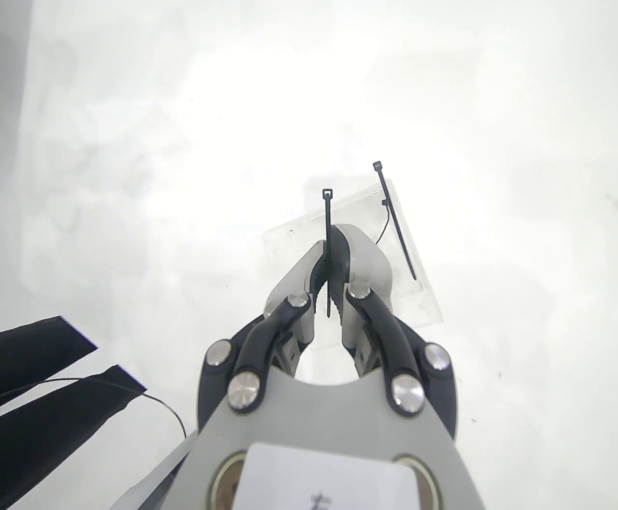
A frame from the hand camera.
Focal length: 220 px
Estimate the camera's range to the spot at (511, 208). Give it in mm.
Answer: 147 mm.
Can you tell how far the spot at (395, 314) is from the camera (mm)?
Answer: 178 mm.
Depth to the spot at (169, 363), please. Give it in mm.
Answer: 249 mm.
what depth is the spot at (200, 357) at
Give it in mm.
Answer: 237 mm.
For the spot at (106, 334) and the spot at (80, 437), which is farther from the camera?
Answer: The spot at (80, 437).
Determine the distance from the spot at (419, 188) to the spot at (169, 363). Give it in mm.
Answer: 322 mm.
camera to the spot at (419, 188) distance pls
Give it in mm.
Answer: 158 mm.
